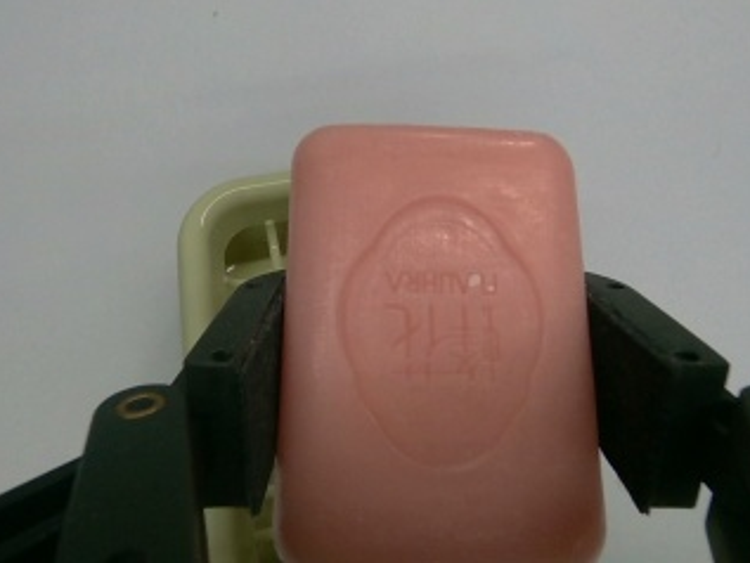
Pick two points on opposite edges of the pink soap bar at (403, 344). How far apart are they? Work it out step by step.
Physical span ≈ 4.6 cm
Edge pixels: (285, 344), (587, 344)
Span in the image = 587 - 285 = 302 px
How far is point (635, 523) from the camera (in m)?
0.15
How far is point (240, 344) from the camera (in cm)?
6.9
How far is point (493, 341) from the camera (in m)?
0.07
